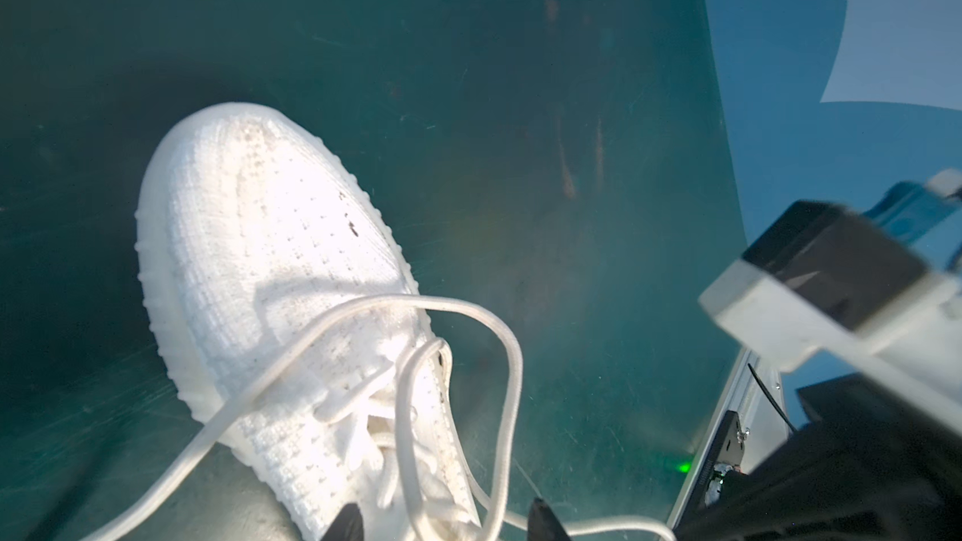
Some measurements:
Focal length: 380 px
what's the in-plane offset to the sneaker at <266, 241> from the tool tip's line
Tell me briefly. Shift it 55 millimetres to the left and 47 millimetres up.
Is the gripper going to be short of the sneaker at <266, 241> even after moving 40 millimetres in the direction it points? yes
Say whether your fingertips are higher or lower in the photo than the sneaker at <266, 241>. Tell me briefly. The fingertips are lower in the photo.
